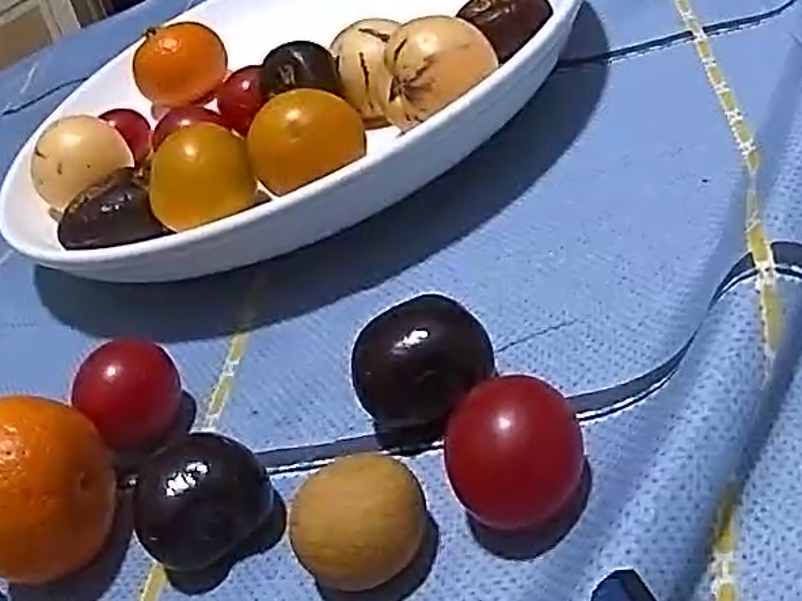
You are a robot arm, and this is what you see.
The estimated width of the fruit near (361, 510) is one inch.
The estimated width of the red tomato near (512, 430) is one inch.
